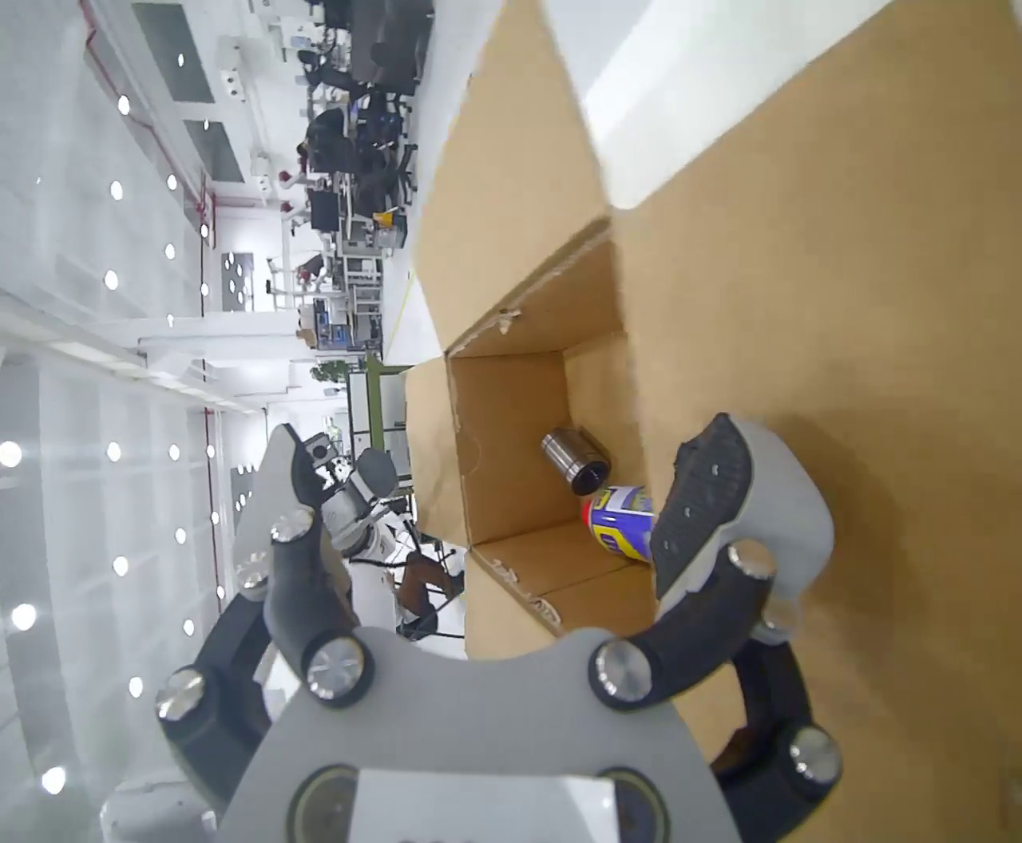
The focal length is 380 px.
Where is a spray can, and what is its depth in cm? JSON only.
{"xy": [619, 516], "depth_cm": 32.3}
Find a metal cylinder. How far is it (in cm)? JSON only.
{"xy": [580, 464], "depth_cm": 41.7}
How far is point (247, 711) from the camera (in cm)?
6.6
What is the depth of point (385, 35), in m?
3.299
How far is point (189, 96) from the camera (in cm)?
477.3
